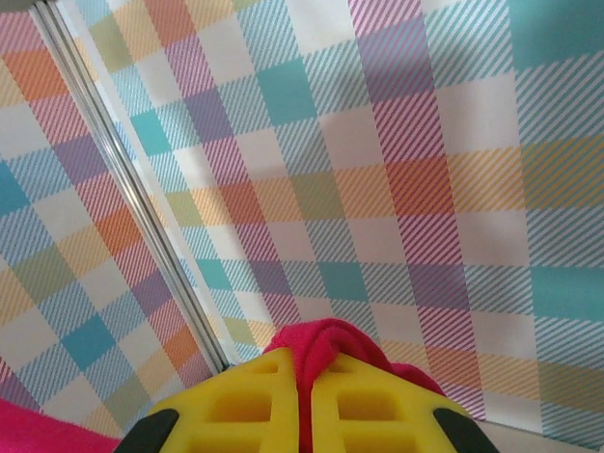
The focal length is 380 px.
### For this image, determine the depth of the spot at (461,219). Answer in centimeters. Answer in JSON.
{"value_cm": 54.0}

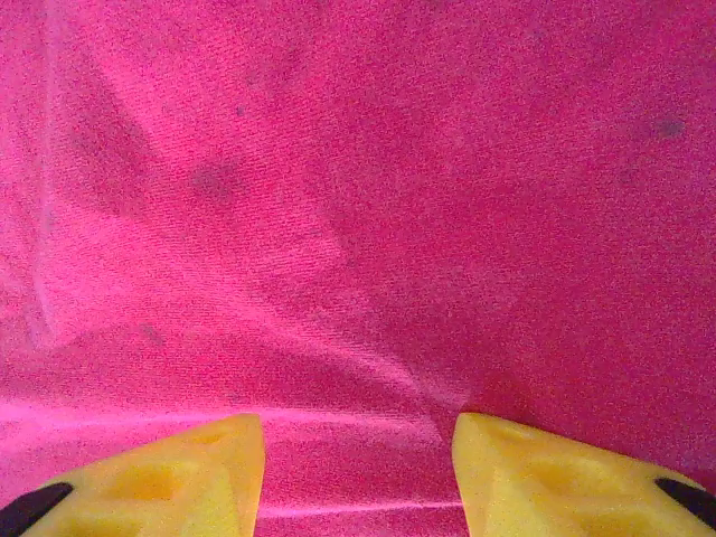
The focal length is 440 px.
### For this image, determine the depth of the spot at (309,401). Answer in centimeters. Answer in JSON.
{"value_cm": 10.3}

